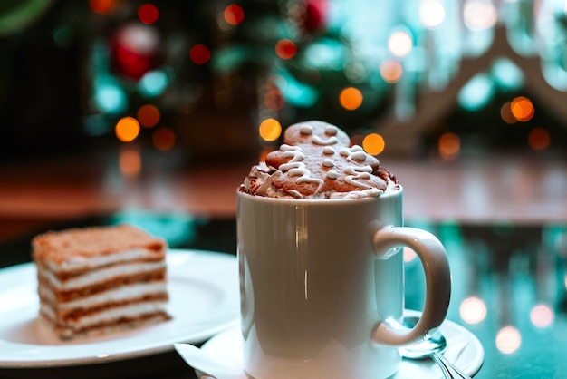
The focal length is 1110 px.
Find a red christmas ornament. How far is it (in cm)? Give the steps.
Position in the image: (135, 50)
Edges: (123, 75), (147, 25)
Apparent size = sqrt((147 - 123)**2 + (75 - 25)**2) = 55 px
Physical size ~ 7.2 cm
Distance from the camera = focal length * physical size / apparent size = 1110 * 7.2 / 55 = 145.3 cm
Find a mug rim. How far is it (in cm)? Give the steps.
Position in the image: (321, 200)
Edges: (238, 195), (401, 193)
Apparent size = sqrt((401 - 238)**2 + (195 - 193)**2) = 163 px
Physical size ~ 8.2 cm
Distance from the camera = focal length * physical size / apparent size = 1110 * 8.2 / 163 = 55.8 cm
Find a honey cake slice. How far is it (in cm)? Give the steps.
Position in the image: (100, 278)
Edges: (37, 276), (166, 278)
Apparent size = sqrt((166 - 37)**2 + (278 - 276)**2) = 129 px
Physical size ~ 8.1 cm
Distance from the camera = focal length * physical size / apparent size = 1110 * 8.1 / 129 = 69.7 cm
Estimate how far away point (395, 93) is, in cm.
169.2
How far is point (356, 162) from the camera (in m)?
0.560
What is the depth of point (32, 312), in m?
0.707
